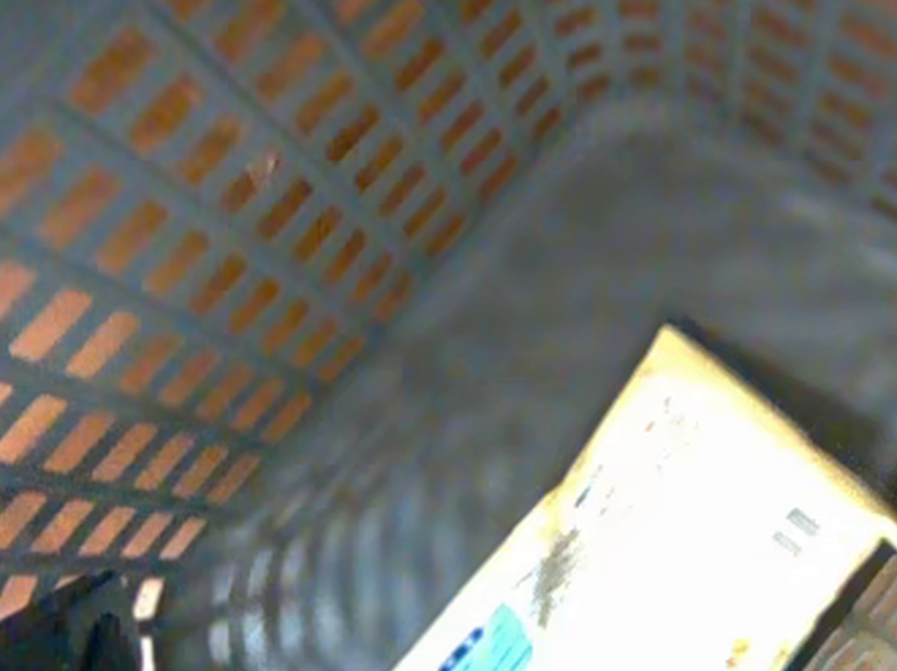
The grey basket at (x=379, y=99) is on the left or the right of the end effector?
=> Left!
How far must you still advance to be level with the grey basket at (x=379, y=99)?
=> Approximately 24.8 cm.
